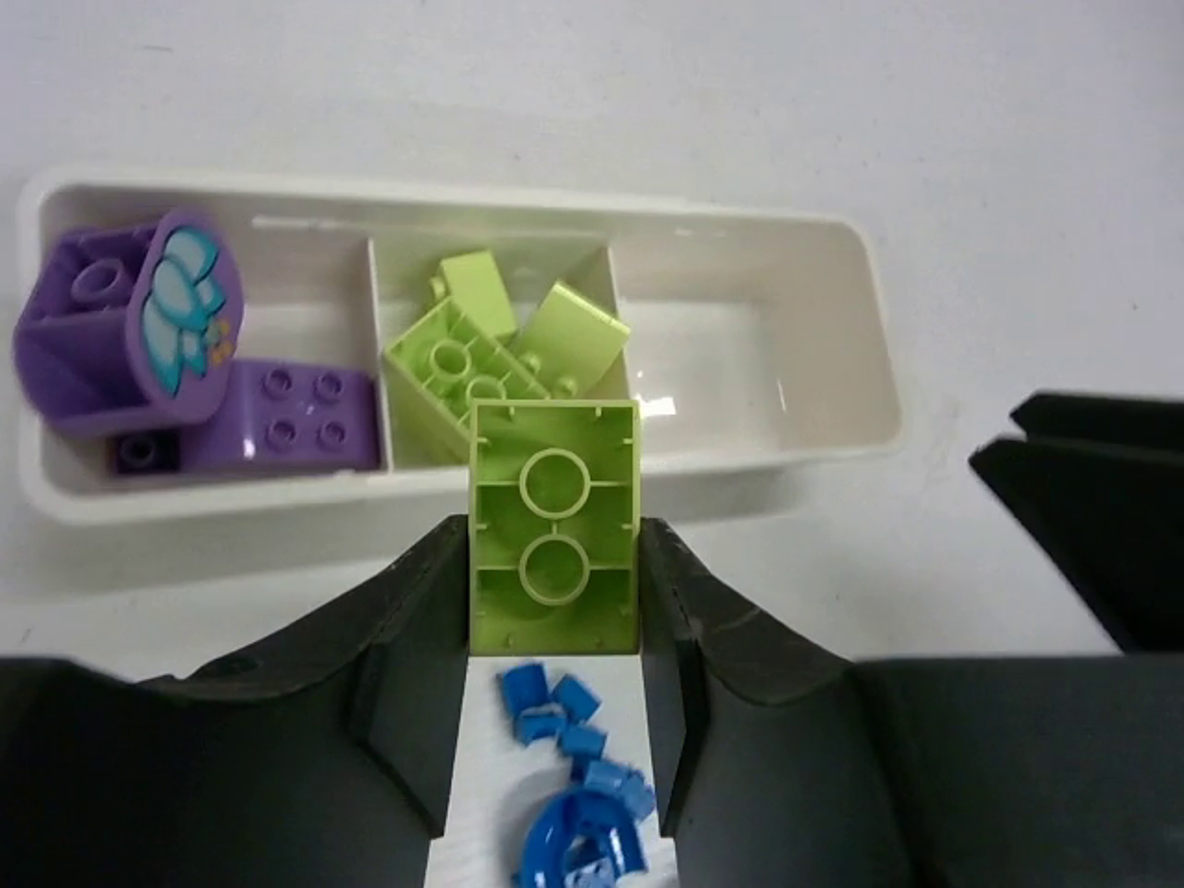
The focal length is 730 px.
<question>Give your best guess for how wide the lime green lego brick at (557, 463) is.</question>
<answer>Roughly 3.1cm.</answer>
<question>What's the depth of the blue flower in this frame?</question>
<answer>Roughly 18.7cm.</answer>
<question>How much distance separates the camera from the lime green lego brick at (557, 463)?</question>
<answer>Roughly 13.4cm.</answer>
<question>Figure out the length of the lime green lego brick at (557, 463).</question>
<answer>Roughly 4.6cm.</answer>
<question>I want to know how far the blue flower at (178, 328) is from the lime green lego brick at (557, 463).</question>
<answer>Roughly 11.9cm.</answer>
